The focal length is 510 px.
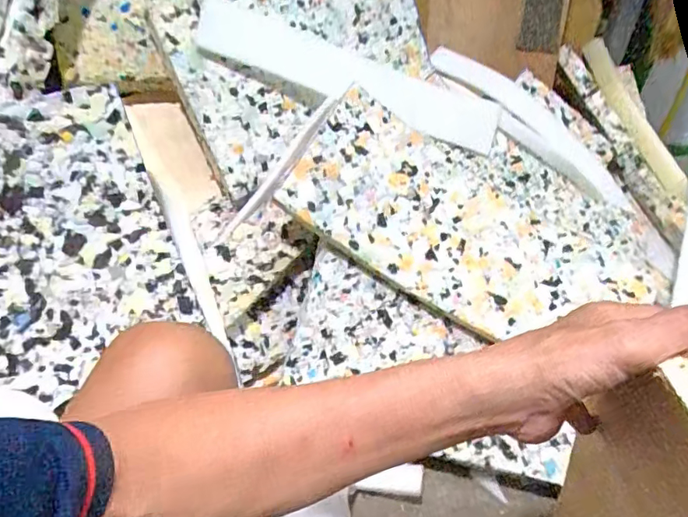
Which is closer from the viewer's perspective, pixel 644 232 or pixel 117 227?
pixel 117 227

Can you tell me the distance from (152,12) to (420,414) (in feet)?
2.093

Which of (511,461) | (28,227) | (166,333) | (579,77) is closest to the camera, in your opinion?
(166,333)

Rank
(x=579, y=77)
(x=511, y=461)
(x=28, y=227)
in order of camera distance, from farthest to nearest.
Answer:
(x=579, y=77) → (x=511, y=461) → (x=28, y=227)

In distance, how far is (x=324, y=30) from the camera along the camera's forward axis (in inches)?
33.34

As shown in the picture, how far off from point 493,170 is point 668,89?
2.073 ft

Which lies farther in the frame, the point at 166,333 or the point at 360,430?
the point at 166,333

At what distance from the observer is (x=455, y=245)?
28.35 inches

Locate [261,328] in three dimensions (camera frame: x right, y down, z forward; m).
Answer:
(-0.125, 0.108, 0.774)

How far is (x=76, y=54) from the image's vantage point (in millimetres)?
699

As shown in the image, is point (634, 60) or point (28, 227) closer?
point (28, 227)

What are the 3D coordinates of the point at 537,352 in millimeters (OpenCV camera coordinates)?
(101, 49, 265)

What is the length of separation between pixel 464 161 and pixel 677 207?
15.77 inches

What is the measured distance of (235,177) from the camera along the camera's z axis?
2.526 ft

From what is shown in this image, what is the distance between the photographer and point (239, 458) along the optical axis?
27.2cm

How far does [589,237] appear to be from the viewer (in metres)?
0.792

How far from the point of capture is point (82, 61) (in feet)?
2.311

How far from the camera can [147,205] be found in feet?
2.085

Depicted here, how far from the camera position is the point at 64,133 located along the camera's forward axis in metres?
0.568

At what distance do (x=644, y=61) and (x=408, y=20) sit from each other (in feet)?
1.875

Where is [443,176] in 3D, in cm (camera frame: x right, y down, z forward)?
(14.6, -12.1, 74.6)

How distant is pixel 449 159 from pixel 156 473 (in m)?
0.617

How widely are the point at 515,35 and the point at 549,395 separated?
97.1 centimetres
